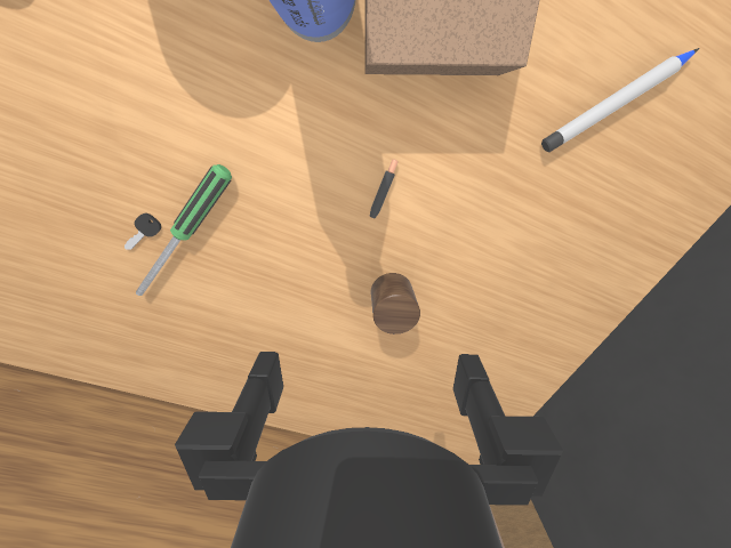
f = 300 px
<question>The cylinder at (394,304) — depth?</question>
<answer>27.1cm.</answer>
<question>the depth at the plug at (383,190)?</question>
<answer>26.2cm.</answer>
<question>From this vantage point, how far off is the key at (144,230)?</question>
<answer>27.7cm.</answer>
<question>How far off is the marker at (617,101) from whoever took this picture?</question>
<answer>23.5cm.</answer>
